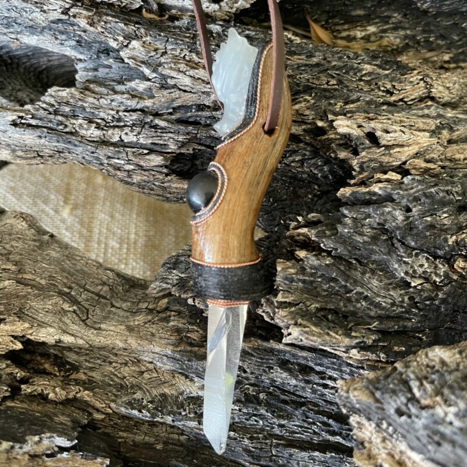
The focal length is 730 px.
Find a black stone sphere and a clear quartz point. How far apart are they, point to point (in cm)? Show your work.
Black stone sphere: pixel (201, 190), depth ≈ 19.1 cm
Clear quartz point: pixel (221, 371), depth ≈ 20.5 cm
Gap across the image ≈ 5.0 cm
Depth gap = 20.5 − 19.1 = 1.4 cm
Total distance = √(gap across the image² + depth gap²) = √(5.0² + 1.4²) = 5.2 cm
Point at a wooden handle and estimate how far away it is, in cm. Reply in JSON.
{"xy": [240, 187], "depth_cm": 19.3}
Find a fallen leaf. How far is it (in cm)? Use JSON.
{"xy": [338, 42], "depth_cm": 25.6}
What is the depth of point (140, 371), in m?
0.233
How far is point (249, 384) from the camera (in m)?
0.226
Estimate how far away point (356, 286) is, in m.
0.206
